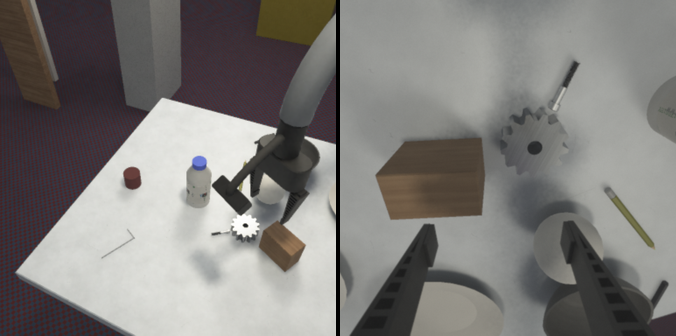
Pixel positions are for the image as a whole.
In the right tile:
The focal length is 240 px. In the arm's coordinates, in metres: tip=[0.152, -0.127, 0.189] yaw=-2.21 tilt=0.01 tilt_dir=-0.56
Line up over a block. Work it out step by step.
Block: pixel (434, 179)
Going straight down, the gripper lands at: (498, 156)
Gap right in the picture ~ -0.044 m
Gap up in the picture ~ 0.014 m (measured parallel to the ground, though from here the point appears below the landing spot)
Picture right, in the arm's axes = (cos(yaw), sin(yaw)) = (cos(-2.21), sin(-2.21)) = (-0.597, -0.803)
Picture up, in the arm's axes = (-sin(yaw), cos(yaw)) = (0.803, -0.597)
Move = gap right * picture right + gap up * picture up = -0.044 * (-0.597, -0.803) + 0.014 * (0.803, -0.597) = (0.038, 0.027) m
New position = tip + move = (0.152, -0.127) + (0.038, 0.027) = (0.190, -0.100) m
Length of the move = sqrt(0.038**2 + 0.027**2) = 0.047 m
Lined up before the move (within 0.02 m)? 0.047 >= 0.02, so no
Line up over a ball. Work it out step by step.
Ball: pixel (552, 248)
Going straight down, the gripper lands at: (498, 156)
Gap right in the picture ~ 0.047 m
Gap up in the picture ~ -0.066 m
Picture right, in the arm's axes = (cos(yaw), sin(yaw)) = (cos(-2.21), sin(-2.21)) = (-0.597, -0.803)
Picture up, in the arm's axes = (-sin(yaw), cos(yaw)) = (0.803, -0.597)
Move = gap right * picture right + gap up * picture up = 0.047 * (-0.597, -0.803) + (-0.066) * (0.803, -0.597) = (-0.081, 0.002) m
New position = tip + move = (0.152, -0.127) + (-0.081, 0.002) = (0.071, -0.125) m
Length of the move = sqrt((-0.081)**2 + 0.002**2) = 0.081 m
Lined up before the move (within 0.02 m)? 0.081 >= 0.02, so no
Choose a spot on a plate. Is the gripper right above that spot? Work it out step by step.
Plate: pixel (455, 312)
Going straight down, the gripper lands at: (498, 156)
Gap right in the picture ~ -0.062 m
Gap up in the picture ~ -0.240 m
Picture right, in the arm's axes = (cos(yaw), sin(yaw)) = (cos(-2.21), sin(-2.21)) = (-0.597, -0.803)
Picture up, in the arm's axes = (-sin(yaw), cos(yaw)) = (0.803, -0.597)
Move = gap right * picture right + gap up * picture up = -0.062 * (-0.597, -0.803) + (-0.240) * (0.803, -0.597) = (-0.156, 0.193) m
New position = tip + move = (0.152, -0.127) + (-0.156, 0.193) = (-0.004, 0.066) m
Length of the move = sqrt((-0.156)**2 + 0.193**2) = 0.248 m
Lined up (within 0.02 m)? 0.248 >= 0.02, so no
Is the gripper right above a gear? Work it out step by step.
Gear: pixel (536, 151)
Going straight down, the gripper lands at: (498, 156)
Gap right in the picture ~ 0.033 m
Gap up in the picture ~ 0.012 m
Picture right, in the arm's axes = (cos(yaw), sin(yaw)) = (cos(-2.21), sin(-2.21)) = (-0.597, -0.803)
Picture up, in the arm's axes = (-sin(yaw), cos(yaw)) = (0.803, -0.597)
Move = gap right * picture right + gap up * picture up = 0.033 * (-0.597, -0.803) + 0.012 * (0.803, -0.597) = (-0.010, -0.034) m
New position = tip + move = (0.152, -0.127) + (-0.010, -0.034) = (0.142, -0.161) m
Length of the move = sqrt((-0.010)**2 + (-0.034)**2) = 0.035 m
Lined up (within 0.02 m)? 0.035 >= 0.02, so no
